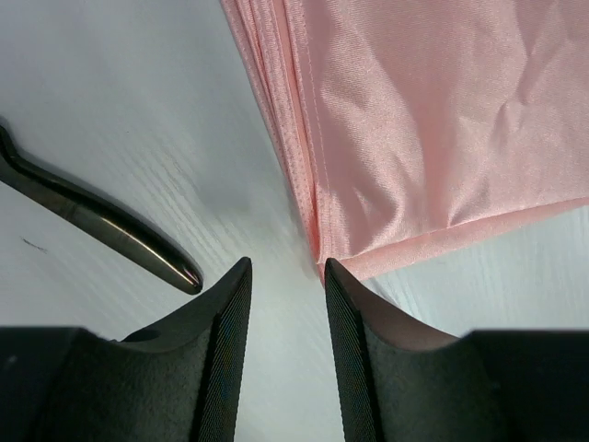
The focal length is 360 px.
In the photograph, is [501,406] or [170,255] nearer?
[501,406]

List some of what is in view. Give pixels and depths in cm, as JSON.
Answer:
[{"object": "knife", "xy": [110, 226], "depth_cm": 15.7}]

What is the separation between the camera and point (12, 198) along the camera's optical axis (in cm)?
14.9

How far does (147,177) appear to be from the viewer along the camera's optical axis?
155 mm

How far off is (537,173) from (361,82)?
0.363 ft

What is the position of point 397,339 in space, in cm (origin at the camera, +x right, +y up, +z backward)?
(2.0, -2.3, -7.0)

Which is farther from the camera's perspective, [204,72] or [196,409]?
[204,72]

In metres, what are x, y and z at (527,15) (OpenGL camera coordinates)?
(0.098, 0.088, -0.151)

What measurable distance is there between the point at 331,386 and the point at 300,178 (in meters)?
0.14

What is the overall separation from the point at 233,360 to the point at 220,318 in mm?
21

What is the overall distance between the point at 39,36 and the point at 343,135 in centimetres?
12.1

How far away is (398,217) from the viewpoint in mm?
185

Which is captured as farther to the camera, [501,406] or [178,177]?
[178,177]

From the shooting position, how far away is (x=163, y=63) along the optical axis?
5.37 inches

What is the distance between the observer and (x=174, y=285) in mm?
176

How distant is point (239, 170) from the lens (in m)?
0.16

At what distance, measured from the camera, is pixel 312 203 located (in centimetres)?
17.4

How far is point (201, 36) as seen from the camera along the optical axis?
0.442 ft
